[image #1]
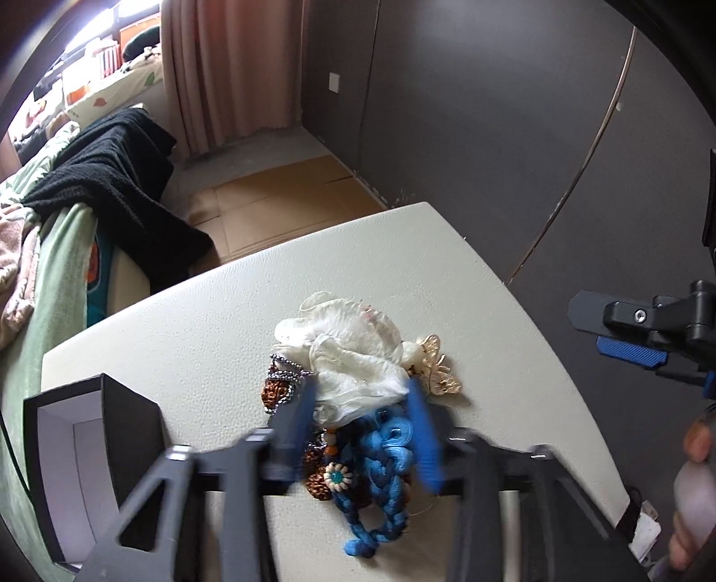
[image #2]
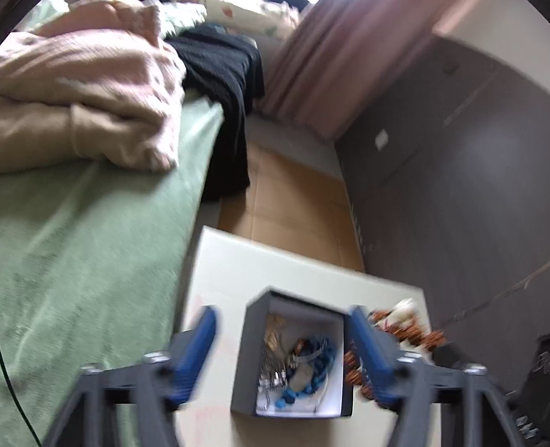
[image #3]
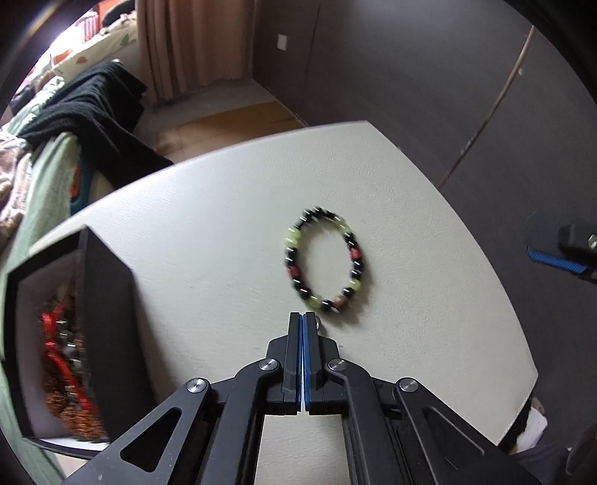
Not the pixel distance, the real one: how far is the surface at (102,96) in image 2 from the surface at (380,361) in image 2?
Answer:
0.37 meters
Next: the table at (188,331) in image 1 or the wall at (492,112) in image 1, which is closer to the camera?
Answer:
the table
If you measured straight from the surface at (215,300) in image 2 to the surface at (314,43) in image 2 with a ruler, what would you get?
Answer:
1.38 meters
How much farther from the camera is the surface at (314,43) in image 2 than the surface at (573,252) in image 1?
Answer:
0.65 meters
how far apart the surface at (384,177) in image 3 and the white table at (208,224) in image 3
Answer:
0.16 meters
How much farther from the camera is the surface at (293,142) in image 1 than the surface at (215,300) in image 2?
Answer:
0.95 meters
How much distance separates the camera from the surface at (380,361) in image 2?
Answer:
0.07 meters
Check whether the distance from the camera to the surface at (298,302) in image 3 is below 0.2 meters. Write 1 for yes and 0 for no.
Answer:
1
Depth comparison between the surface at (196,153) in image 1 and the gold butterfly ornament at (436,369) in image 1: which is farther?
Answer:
the surface at (196,153) in image 1
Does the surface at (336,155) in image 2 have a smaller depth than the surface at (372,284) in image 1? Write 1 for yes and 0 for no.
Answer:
0
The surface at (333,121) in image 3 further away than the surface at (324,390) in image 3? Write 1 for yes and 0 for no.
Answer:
1
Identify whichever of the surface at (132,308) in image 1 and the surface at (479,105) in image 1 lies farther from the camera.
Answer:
the surface at (479,105) in image 1
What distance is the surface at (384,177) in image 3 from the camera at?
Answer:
0.19 meters
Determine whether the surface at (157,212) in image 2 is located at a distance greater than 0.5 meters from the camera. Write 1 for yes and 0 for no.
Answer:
0
